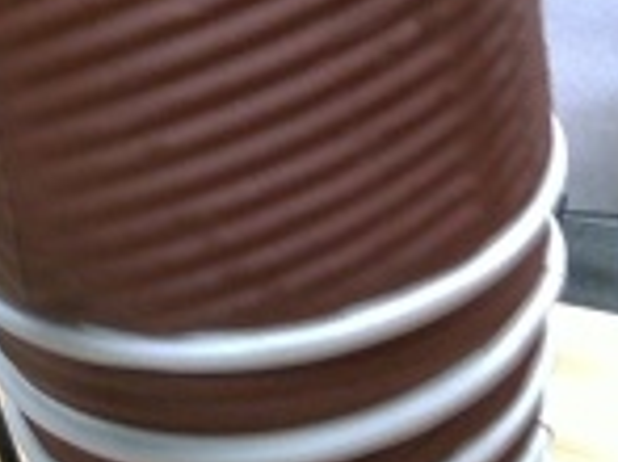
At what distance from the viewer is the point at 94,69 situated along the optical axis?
0.296 ft

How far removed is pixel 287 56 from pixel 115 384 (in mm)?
45

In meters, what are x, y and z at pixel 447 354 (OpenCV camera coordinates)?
(0.017, 0.015, 0.113)

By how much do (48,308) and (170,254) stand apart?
1.9cm

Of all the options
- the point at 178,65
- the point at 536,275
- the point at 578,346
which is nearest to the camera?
the point at 178,65

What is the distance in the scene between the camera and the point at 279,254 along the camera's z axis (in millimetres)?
99

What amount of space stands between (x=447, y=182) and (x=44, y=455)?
0.215ft

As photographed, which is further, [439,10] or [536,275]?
[536,275]

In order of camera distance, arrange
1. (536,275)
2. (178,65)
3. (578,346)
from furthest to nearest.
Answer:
(578,346)
(536,275)
(178,65)

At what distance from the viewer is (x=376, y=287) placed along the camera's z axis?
0.103m

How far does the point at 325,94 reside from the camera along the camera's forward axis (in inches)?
3.65

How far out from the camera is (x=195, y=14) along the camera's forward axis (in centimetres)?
8.7

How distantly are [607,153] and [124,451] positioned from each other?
1.799m

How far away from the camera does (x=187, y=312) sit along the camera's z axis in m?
0.101

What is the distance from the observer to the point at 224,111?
0.300ft

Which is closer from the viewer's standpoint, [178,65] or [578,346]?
[178,65]

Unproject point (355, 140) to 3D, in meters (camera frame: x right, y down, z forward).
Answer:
(0.005, -0.010, 0.096)

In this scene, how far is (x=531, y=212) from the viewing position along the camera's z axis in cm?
11.5

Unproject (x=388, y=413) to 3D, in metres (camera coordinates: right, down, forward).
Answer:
(0.010, 0.022, 0.111)

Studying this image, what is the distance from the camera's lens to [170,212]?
96 mm

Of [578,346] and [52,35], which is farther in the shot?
[578,346]

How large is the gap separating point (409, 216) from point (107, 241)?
3.3cm
